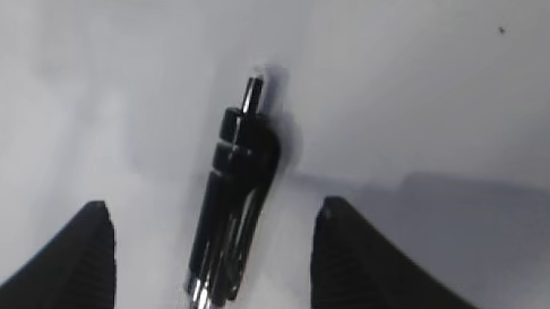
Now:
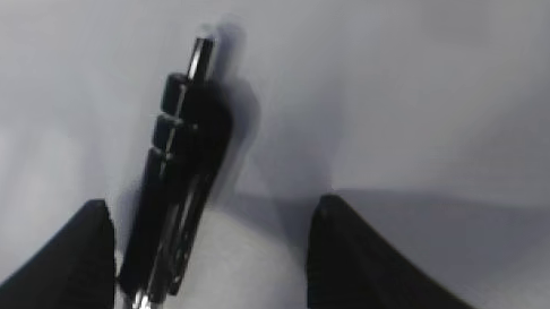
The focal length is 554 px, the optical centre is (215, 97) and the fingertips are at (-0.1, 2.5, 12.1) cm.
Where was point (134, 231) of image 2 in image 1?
[199, 240]
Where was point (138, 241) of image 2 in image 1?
[202, 250]
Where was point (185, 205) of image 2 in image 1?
[241, 217]
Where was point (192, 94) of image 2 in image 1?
[246, 125]
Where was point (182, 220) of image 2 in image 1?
[239, 231]
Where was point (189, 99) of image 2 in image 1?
[243, 128]
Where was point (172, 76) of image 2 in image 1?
[229, 110]
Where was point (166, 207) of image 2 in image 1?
[227, 220]
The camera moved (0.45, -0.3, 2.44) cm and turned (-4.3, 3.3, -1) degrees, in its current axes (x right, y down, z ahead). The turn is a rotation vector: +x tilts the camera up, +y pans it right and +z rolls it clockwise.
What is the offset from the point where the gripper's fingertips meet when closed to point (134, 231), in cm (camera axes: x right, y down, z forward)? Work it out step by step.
Same point in image 1: (199, 240)
Lens distortion: small
With the camera's turn undone = (199, 240) rotated by (4.3, -3.3, 1) degrees = (165, 196)
Parallax in y = 196 − 231 = -35 px
Pixels from centre = 196 − 97 = 99 px
Depth = (focal length × move down − pixels from centre × move ahead) ÷ parallax = (554 × (-0.3) − 99 × 2.44) ÷ (-35) = (-166.2 − 241.56) ÷ (-35) = -407.76 ÷ (-35) = 11.7 cm
Right of the camera = (x − centre x) × depth ÷ focal length = (134 − 215) × 11.7 ÷ 554 = -1.7 cm
Down from the camera = (y − centre y) × depth ÷ focal length = (231 − 97) × 11.7 ÷ 554 = 2.8 cm
Offset = (right, down, depth) − fingertips = (-1.7, 2.8, 11.7) − (-0.1, 2.5, 12.1) = (-1.6, 0.3, -0.4) cm
Between the fingers? yes
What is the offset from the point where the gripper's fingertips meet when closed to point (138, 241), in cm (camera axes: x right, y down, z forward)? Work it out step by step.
Same point in image 1: (202, 250)
Lens distortion: small
With the camera's turn undone = (202, 250) rotated by (4.3, -3.3, 1) degrees = (168, 206)
Parallax in y = 206 − 241 = -35 px
Pixels from centre = 206 − 97 = 109 px
Depth = (focal length × move down − pixels from centre × move ahead) ÷ parallax = (554 × (-0.3) − 109 × 2.44) ÷ (-35) = (-166.2 − 265.96) ÷ (-35) = -432.16 ÷ (-35) = 12.3 cm
Right of the camera = (x − centre x) × depth ÷ focal length = (138 − 215) × 12.3 ÷ 554 = -1.7 cm
Down from the camera = (y − centre y) × depth ÷ focal length = (241 − 97) × 12.3 ÷ 554 = 3.2 cm
Offset = (right, down, depth) − fingertips = (-1.7, 3.2, 12.3) − (-0.1, 2.5, 12.1) = (-1.6, 0.7, 0.2) cm
Between the fingers? yes
